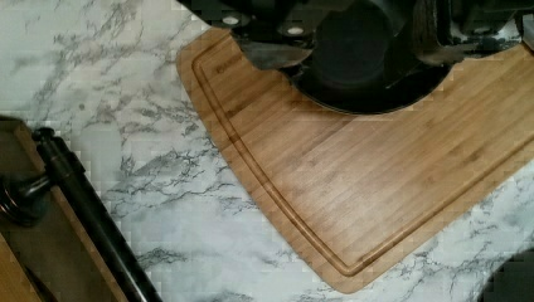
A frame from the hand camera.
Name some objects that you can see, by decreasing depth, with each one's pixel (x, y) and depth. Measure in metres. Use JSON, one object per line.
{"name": "wooden cutting board", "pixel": [353, 196], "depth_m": 0.379}
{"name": "black metal handle", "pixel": [63, 167], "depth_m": 0.311}

